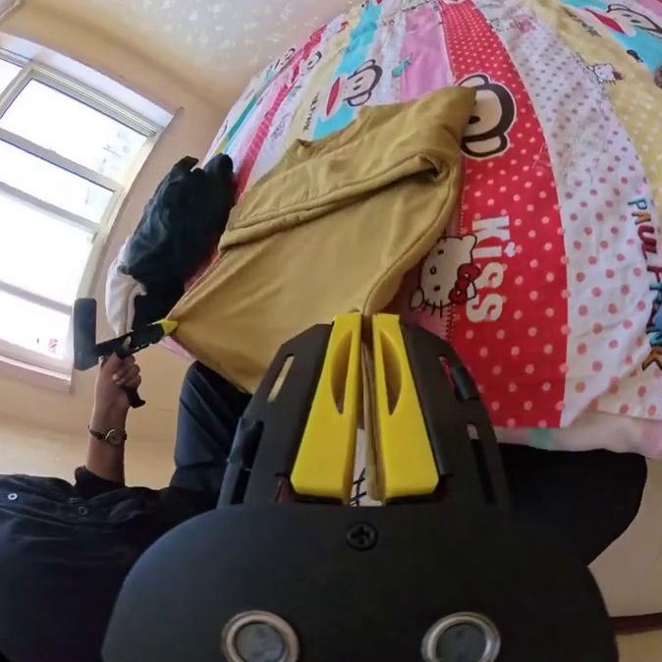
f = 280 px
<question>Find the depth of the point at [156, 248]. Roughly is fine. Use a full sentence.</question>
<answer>The camera sees the point at [156, 248] at a depth of 595 millimetres.</answer>
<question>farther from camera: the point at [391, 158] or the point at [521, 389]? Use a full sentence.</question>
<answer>Of the point at [391, 158] and the point at [521, 389], the camera is farther from the point at [391, 158].</answer>
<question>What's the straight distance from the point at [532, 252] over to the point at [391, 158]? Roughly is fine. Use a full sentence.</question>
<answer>The real-world distance between the point at [532, 252] and the point at [391, 158] is approximately 202 millimetres.</answer>
